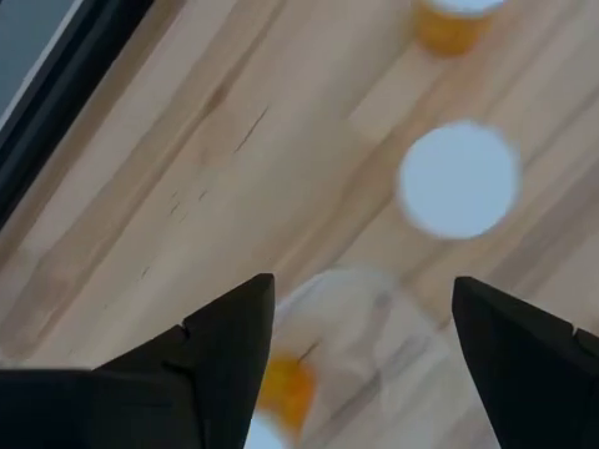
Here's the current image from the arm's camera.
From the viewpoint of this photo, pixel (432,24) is 6.9 in away.
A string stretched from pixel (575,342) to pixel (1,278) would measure 12.4 in.
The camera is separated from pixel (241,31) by 8.9 in.
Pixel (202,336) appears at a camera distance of 2.8 in.
